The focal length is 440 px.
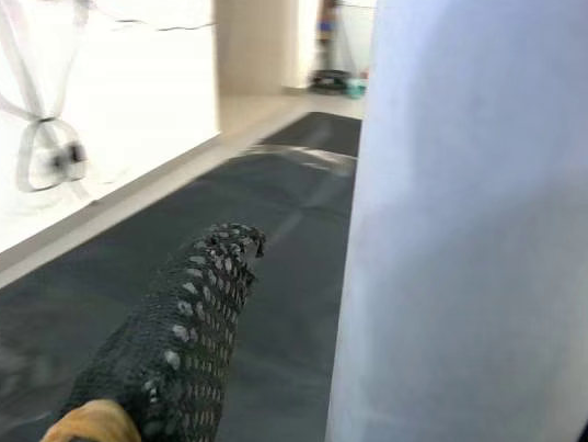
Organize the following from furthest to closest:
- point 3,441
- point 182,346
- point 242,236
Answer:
1. point 3,441
2. point 242,236
3. point 182,346

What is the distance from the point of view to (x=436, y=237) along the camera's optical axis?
0.179ft

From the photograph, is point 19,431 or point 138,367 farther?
point 19,431

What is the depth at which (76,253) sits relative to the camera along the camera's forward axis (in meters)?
0.393

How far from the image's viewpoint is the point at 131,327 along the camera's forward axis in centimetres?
6.5

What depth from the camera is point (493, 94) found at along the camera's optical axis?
0.150 feet

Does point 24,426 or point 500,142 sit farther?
point 24,426

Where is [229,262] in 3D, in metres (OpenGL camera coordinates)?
(-0.012, -0.008, -0.084)

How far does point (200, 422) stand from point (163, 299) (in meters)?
0.018

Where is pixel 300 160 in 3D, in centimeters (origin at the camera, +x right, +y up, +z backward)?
(1.0, 8.1, -59.5)

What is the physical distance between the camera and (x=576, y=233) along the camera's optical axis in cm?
4.8

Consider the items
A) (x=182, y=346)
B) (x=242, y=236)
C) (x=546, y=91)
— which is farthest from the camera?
(x=242, y=236)

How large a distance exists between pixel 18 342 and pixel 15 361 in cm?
1.7

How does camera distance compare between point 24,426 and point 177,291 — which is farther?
point 24,426

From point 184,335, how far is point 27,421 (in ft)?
0.839

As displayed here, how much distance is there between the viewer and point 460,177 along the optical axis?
0.167 feet

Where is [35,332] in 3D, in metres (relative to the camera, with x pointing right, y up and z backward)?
(-0.176, -0.076, -0.315)

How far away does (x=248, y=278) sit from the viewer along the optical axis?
89mm

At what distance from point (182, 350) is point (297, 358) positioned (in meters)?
0.257

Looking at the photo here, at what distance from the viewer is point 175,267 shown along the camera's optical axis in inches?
3.11

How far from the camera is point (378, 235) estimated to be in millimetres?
60

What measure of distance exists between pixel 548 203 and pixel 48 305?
0.363m

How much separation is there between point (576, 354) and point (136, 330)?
5.9 centimetres
